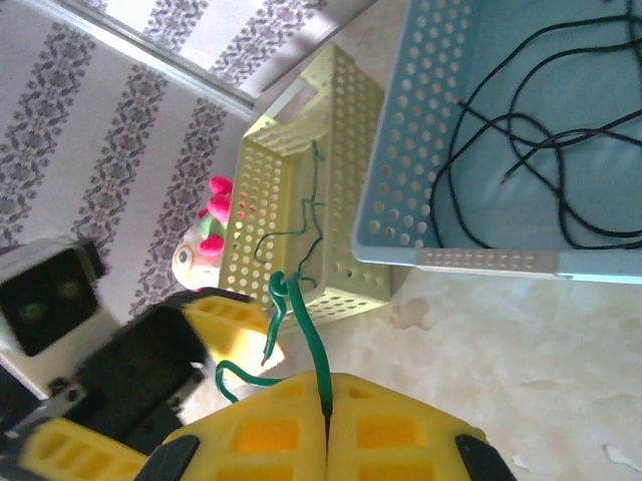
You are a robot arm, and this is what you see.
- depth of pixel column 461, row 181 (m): 0.323
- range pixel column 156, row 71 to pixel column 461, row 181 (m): 0.704
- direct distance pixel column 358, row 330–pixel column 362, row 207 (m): 0.139
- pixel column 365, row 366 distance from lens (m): 0.353
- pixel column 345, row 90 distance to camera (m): 0.402
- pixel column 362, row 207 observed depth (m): 0.286
